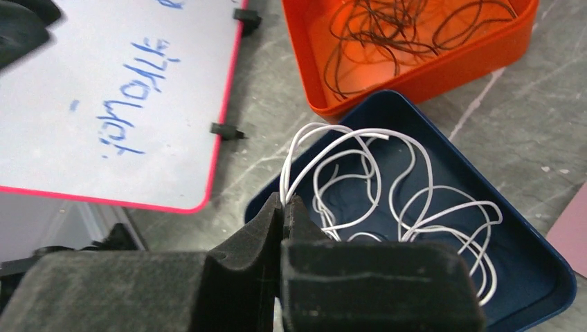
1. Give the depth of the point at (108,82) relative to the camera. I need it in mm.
334 mm.
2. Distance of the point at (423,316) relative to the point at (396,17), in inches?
13.1 in.
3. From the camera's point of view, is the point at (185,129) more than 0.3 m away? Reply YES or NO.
YES.
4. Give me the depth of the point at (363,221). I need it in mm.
284 mm.
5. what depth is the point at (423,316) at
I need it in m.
0.029 m.
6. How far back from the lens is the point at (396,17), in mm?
305 mm.
